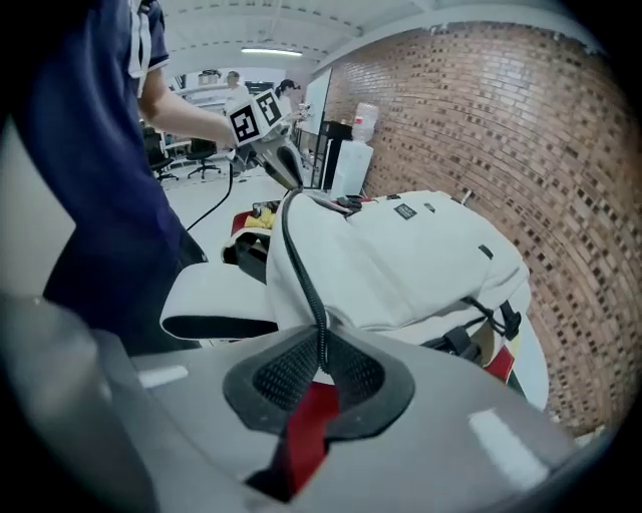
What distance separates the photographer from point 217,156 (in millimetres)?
2369

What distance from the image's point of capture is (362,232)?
257mm

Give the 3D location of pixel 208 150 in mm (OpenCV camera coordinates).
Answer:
(-2200, -1888, 2089)

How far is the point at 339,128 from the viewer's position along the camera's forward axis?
5.413 ft

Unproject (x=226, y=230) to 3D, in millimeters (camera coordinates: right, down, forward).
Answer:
(-1015, -207, 1375)

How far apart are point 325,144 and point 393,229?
6.597 ft

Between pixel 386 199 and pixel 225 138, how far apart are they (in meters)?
0.377

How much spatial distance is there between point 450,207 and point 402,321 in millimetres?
296

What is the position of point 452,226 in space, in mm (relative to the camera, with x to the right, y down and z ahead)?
(242, -46, 235)

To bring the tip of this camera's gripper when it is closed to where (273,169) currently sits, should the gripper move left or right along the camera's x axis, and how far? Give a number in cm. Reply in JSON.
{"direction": "left", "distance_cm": 9.1}

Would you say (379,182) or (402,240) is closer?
(402,240)

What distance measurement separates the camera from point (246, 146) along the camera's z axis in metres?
0.218

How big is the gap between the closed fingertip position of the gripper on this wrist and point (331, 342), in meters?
0.019

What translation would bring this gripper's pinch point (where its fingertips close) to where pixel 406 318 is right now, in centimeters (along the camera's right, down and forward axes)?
(9.3, 1.8, 3.4)

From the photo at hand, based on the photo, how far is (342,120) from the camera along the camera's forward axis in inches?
79.59

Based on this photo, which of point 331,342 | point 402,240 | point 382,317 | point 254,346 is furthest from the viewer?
point 402,240

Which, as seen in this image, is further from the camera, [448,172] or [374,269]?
[448,172]

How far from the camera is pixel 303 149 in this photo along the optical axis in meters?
2.738

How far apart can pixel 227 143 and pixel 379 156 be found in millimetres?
1869

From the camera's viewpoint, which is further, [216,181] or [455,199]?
[216,181]

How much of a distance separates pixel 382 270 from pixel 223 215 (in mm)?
1885

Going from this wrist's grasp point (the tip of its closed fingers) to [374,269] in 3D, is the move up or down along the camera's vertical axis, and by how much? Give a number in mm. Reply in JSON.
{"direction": "up", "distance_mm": 30}

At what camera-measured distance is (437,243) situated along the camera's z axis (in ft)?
0.687

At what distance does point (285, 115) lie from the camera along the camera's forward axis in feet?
0.723

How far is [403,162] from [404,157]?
2.08 inches

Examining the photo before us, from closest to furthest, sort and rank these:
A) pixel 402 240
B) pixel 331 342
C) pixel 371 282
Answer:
pixel 331 342 < pixel 371 282 < pixel 402 240

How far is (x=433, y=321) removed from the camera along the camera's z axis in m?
0.133
